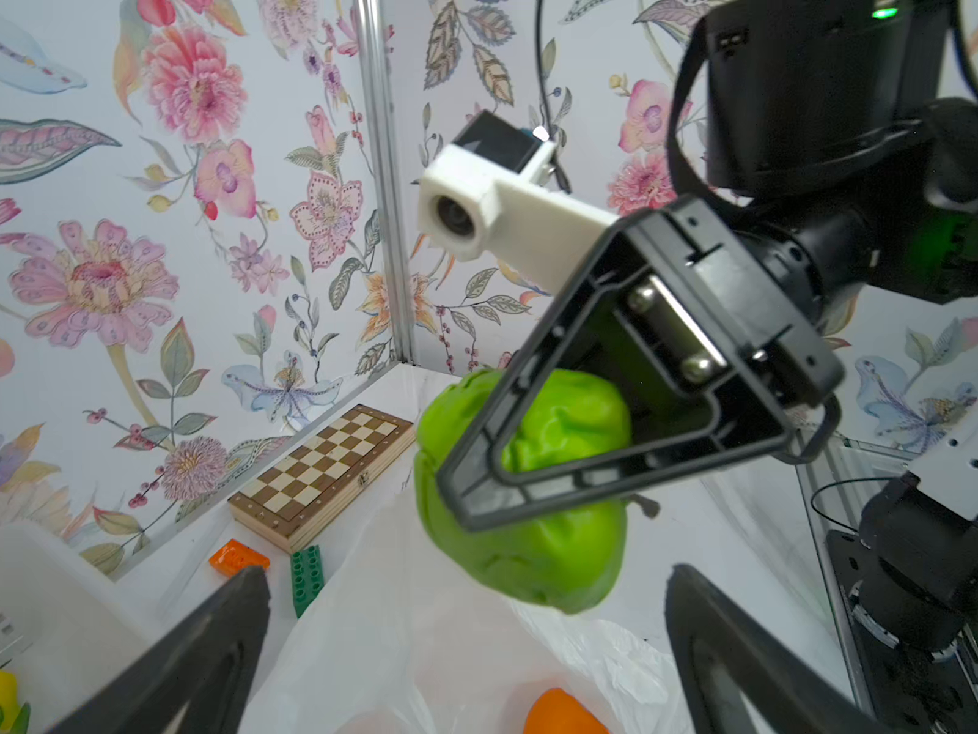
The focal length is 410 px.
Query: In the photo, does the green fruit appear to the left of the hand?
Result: no
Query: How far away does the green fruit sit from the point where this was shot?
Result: 9.9 centimetres
